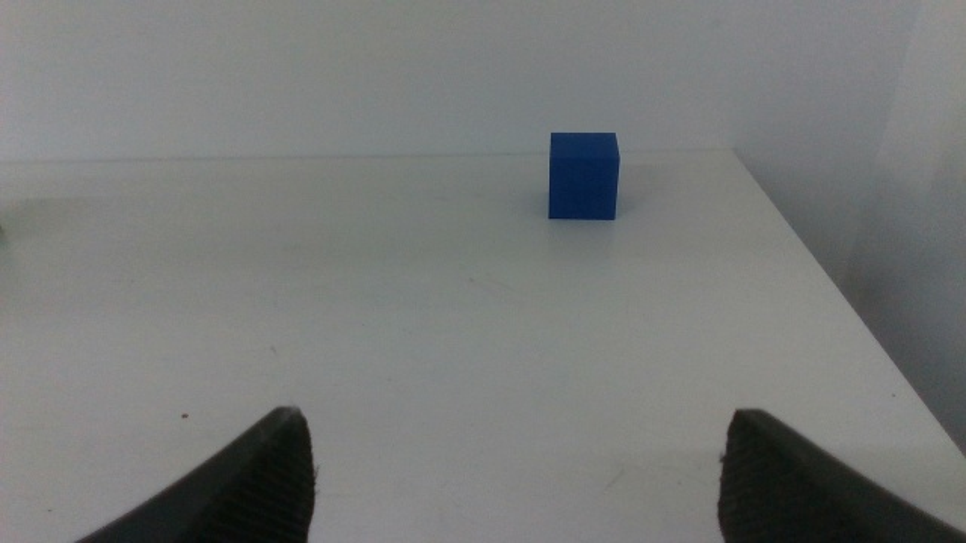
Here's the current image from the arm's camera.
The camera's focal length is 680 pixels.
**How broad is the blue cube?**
0.049 meters

